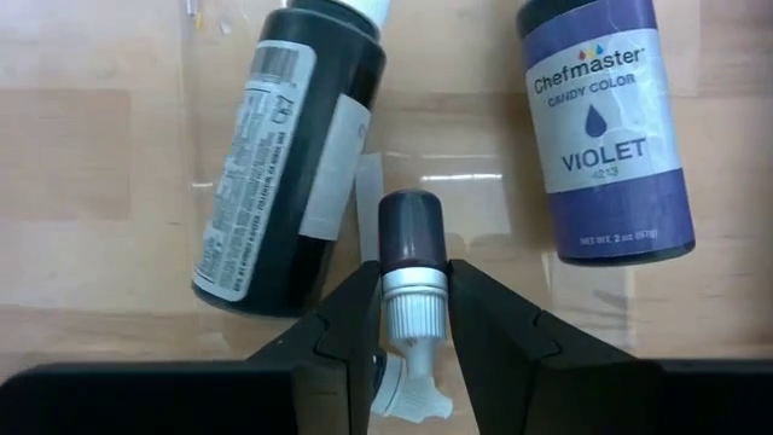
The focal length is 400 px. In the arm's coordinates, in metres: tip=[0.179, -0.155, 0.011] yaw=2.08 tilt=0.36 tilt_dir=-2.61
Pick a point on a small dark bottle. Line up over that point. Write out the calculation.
Small dark bottle: at (412, 236)
Going straight down, the gripper lands at: (421, 282)
Error right in the picture ≈ -0.003 m
Error up in the picture ≈ 0.012 m
Picture right, in the arm's axes = (cos(yaw), sin(yaw)) = (cos(2.08), sin(2.08)) = (-0.487, 0.873)
Picture up, in the arm's axes = (-sin(yaw), cos(yaw)) = (-0.873, -0.487)
Move = error right × picture right + error up × picture up = -0.003 × (-0.487, 0.873) + 0.012 × (-0.873, -0.487) = (-0.009, -0.008) m
Target = tip + move = (0.179, -0.155) + (-0.009, -0.008) = (0.170, -0.163) m
Distance to move = √((-0.009)² + (-0.008)²) = 0.012 m
Lined up already (within 0.02 m)? 0.012 < 0.02, so yes
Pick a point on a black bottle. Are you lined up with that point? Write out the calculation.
Black bottle: at (284, 157)
Going straight down, the gripper lands at: (421, 282)
Error right in the picture ≈ -0.033 m
Error up in the picture ≈ 0.031 m
Picture right, in the arm's axes = (cos(yaw), sin(yaw)) = (cos(2.08), sin(2.08)) = (-0.487, 0.873)
Picture up, in the arm's axes = (-sin(yaw), cos(yaw)) = (-0.873, -0.487)
Move = error right × picture right + error up × picture up = -0.033 × (-0.487, 0.873) + 0.031 × (-0.873, -0.487) = (-0.011, -0.044) m
Target = tip + move = (0.179, -0.155) + (-0.011, -0.044) = (0.168, -0.199) m
Distance to move = √((-0.011)² + (-0.044)²) = 0.045 m
Lined up (within 0.02 m)? 0.045 ≥ 0.02, so no
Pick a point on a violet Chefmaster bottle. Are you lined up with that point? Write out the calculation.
Violet Chefmaster bottle: at (604, 121)
Going straight down, the gripper lands at: (421, 282)
Error right in the picture ≈ 0.045 m
Error up in the picture ≈ 0.041 m
Picture right, in the arm's axes = (cos(yaw), sin(yaw)) = (cos(2.08), sin(2.08)) = (-0.487, 0.873)
Picture up, in the arm's axes = (-sin(yaw), cos(yaw)) = (-0.873, -0.487)
Move = error right × picture right + error up × picture up = 0.045 × (-0.487, 0.873) + 0.041 × (-0.873, -0.487) = (-0.058, 0.019) m
Target = tip + move = (0.179, -0.155) + (-0.058, 0.019) = (0.121, -0.136) m
Distance to move = √((-0.058)² + 0.019²) = 0.061 m
Lined up (within 0.02 m)? 0.061 ≥ 0.02, so no
